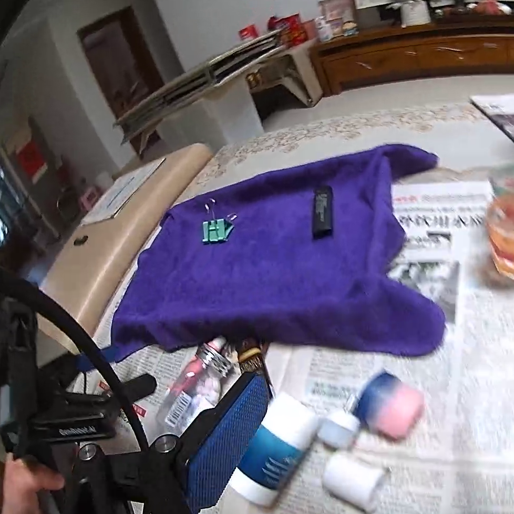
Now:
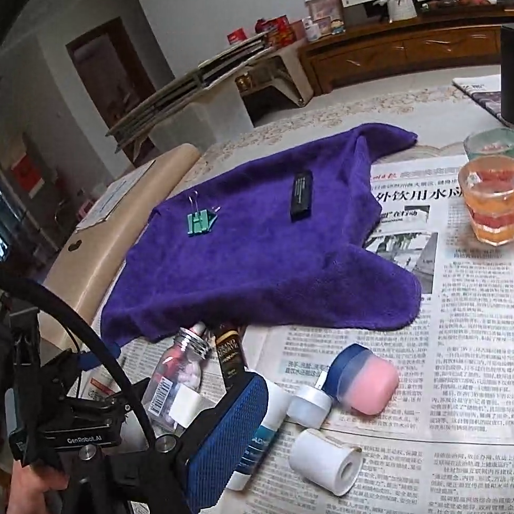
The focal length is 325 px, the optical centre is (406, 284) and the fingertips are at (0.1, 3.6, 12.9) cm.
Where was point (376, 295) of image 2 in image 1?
[401, 323]
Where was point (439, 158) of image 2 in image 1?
[459, 184]
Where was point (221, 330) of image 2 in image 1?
[244, 346]
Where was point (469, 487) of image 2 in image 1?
[486, 503]
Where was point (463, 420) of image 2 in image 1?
[482, 444]
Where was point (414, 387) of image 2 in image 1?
[438, 413]
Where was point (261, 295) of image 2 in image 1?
[285, 314]
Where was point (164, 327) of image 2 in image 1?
[180, 337]
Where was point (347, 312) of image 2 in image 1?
[373, 338]
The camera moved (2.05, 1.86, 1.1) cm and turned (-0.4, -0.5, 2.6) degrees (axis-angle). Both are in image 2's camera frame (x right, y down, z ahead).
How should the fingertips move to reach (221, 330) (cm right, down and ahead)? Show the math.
Match in image 1: (244, 346)
Lens distortion: too large to triangulate
Estimated depth ≈ 23.0 cm
Right of the camera ≈ -15.0 cm
Down from the camera ≈ 3.7 cm
From the fingertips = (right, down, depth) − fingertips = (-15.0, 3.7, 23.0) − (0.1, 3.6, 12.9) = (-15.1, 0.1, 10.1) cm
Between the fingers? no
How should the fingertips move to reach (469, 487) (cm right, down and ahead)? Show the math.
Match in image 1: (486, 503)
Lens distortion: too large to triangulate
Estimated depth ≈ 14.2 cm
Right of the camera ≈ 3.3 cm
Down from the camera ≈ 10.5 cm
From the fingertips = (right, down, depth) − fingertips = (3.3, 10.5, 14.2) − (0.1, 3.6, 12.9) = (3.2, 6.9, 1.3) cm
Between the fingers? no
